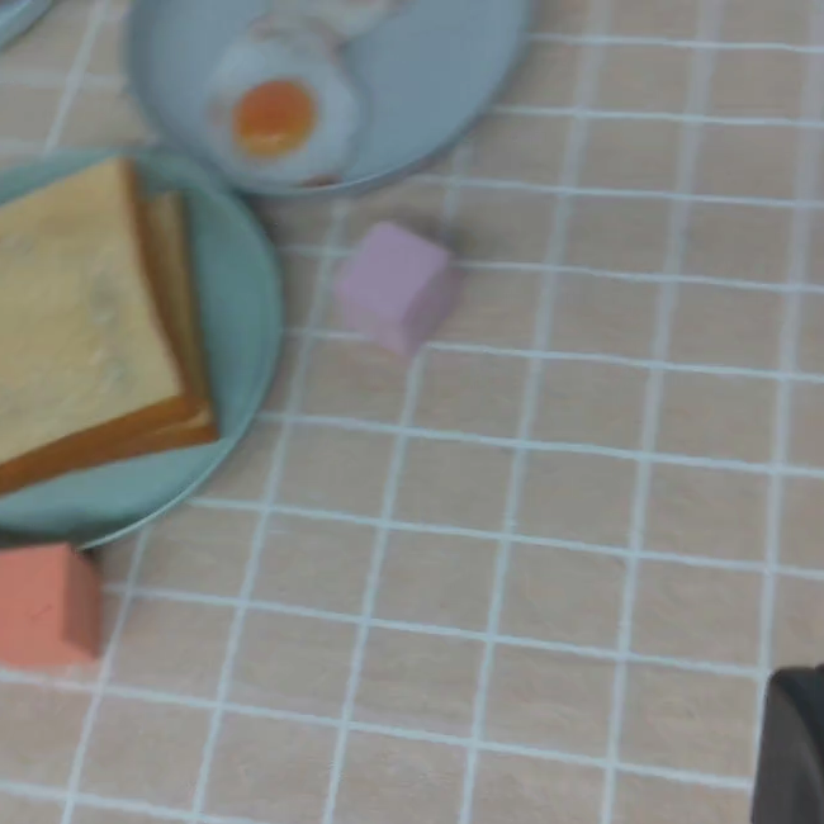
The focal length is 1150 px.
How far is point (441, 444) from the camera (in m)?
0.456
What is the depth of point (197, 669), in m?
0.437
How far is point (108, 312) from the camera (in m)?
0.446
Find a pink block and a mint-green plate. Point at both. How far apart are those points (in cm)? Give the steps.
Pink block: at (394, 283), depth ~ 44.7 cm
Mint-green plate: at (85, 508), depth ~ 46.8 cm
Gap across the image ~ 15.4 cm
Depth gap = 46.8 - 44.7 = 2.1 cm
Distance = sqrt(gap across the image**2 + depth gap**2) = sqrt(15.4**2 + 2.1**2) = 15.5 cm
